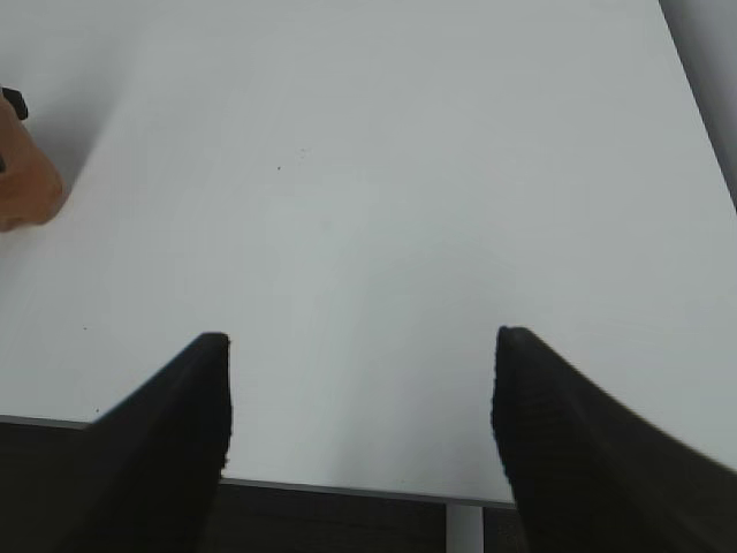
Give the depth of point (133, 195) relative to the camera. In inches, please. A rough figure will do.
18 in
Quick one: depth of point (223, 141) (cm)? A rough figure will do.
49 cm
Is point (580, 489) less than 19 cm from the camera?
yes
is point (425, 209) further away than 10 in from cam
yes
